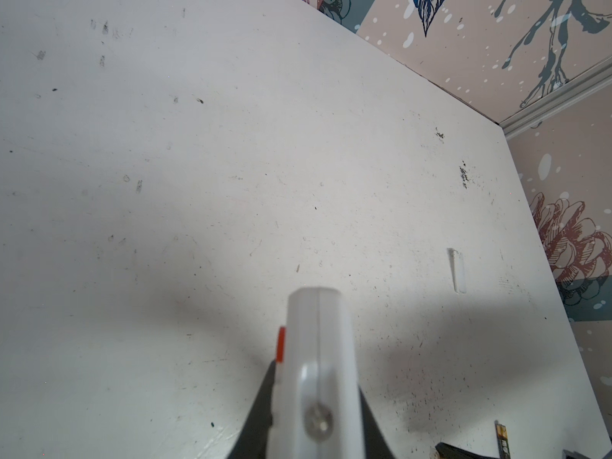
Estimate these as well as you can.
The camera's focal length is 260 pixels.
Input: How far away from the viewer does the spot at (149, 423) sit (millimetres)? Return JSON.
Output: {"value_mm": 178}
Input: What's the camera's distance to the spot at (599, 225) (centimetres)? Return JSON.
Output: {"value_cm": 58}
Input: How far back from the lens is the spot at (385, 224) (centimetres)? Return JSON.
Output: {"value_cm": 36}
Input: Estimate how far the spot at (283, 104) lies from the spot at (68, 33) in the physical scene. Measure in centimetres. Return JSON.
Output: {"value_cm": 21}
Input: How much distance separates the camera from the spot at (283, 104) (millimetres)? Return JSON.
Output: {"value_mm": 326}
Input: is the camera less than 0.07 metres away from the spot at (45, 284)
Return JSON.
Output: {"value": false}
